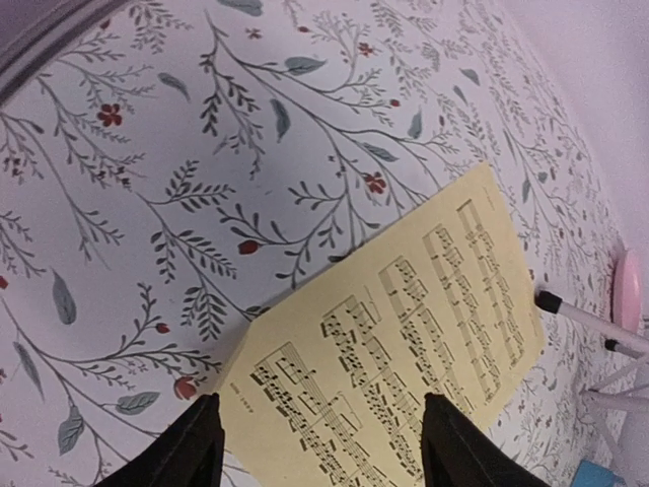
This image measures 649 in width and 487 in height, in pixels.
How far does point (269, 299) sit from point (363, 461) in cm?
12.8

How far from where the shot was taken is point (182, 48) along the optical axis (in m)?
0.169

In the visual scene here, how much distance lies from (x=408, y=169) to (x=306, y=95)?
0.288 feet

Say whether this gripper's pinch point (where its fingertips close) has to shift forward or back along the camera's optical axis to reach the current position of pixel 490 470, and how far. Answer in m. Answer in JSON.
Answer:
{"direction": "back", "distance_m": 0.039}

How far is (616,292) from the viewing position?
442mm

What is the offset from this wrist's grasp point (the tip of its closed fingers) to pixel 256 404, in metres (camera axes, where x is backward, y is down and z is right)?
(-0.075, 0.037, -0.035)

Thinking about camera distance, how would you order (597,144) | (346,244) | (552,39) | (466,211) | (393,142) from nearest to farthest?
(346,244) → (393,142) → (466,211) → (552,39) → (597,144)

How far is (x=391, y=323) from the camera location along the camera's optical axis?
21.6cm

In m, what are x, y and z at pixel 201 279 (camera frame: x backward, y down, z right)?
(-0.164, 0.020, -0.060)

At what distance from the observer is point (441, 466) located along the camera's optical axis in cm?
7.9

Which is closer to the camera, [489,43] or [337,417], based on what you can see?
[337,417]

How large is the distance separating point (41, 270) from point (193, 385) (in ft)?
0.310

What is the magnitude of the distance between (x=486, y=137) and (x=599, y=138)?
0.364 metres

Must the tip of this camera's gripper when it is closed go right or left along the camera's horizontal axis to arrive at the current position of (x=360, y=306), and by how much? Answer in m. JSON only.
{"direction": "right", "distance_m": 0.023}

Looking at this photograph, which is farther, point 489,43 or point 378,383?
point 489,43

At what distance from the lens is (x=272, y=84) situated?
194 millimetres

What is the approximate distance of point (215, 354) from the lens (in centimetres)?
16.3

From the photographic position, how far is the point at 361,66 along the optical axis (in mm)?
228

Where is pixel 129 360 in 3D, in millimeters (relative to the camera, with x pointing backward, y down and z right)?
(-142, 59, -92)

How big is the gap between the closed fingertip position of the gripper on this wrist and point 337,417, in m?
0.112

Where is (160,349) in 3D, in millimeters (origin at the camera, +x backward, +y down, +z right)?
(-150, 54, -78)

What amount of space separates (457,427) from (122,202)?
6.48 inches

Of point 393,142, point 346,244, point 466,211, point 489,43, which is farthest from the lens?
point 489,43

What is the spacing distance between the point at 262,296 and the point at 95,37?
0.178 m

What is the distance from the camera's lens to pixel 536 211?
325mm

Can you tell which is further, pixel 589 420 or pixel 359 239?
pixel 589 420

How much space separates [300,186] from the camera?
0.641ft
